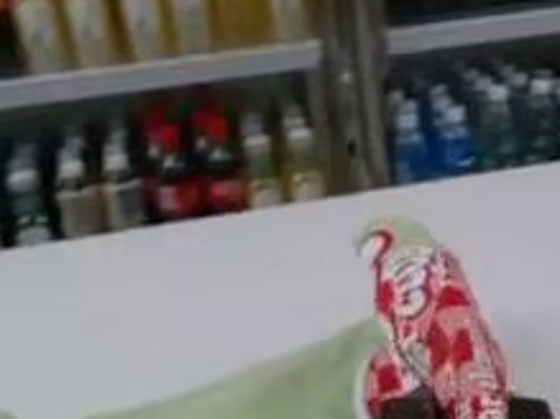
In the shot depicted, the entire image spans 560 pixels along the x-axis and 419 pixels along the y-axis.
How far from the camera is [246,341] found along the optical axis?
0.43 m

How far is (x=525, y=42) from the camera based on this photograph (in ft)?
5.34

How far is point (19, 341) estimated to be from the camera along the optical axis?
1.485 ft

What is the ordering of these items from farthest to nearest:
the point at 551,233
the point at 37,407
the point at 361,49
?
the point at 361,49 → the point at 551,233 → the point at 37,407

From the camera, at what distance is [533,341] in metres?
0.39

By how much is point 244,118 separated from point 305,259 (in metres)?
1.02

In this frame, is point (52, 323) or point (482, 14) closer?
point (52, 323)

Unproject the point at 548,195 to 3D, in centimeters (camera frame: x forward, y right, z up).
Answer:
(53.0, 17.6, 0.9)

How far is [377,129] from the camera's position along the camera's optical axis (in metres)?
1.29

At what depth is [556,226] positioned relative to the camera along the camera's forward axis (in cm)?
49.3

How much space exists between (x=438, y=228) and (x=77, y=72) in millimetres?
897

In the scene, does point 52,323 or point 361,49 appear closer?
point 52,323

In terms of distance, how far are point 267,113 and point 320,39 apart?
10.19 inches

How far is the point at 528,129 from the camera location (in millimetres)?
1437

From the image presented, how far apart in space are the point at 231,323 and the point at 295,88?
116.3cm

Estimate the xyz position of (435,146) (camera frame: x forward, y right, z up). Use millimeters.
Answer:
(1433, 273, 109)

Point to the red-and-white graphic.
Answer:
(435,325)

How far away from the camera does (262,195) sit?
139.7 cm
